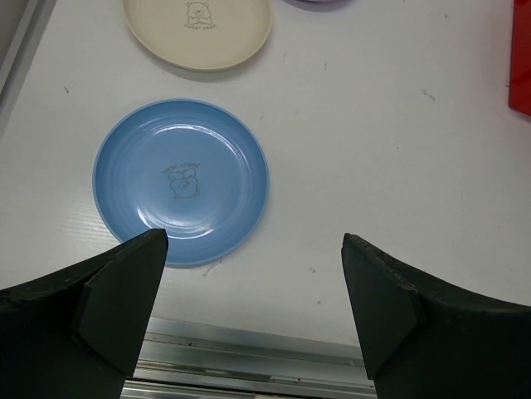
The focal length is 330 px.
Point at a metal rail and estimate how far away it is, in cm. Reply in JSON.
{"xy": [249, 357], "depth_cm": 37.6}
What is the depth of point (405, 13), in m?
0.54
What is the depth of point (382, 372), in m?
0.10
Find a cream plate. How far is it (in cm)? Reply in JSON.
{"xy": [199, 32], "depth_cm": 44.2}
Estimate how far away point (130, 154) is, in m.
0.38
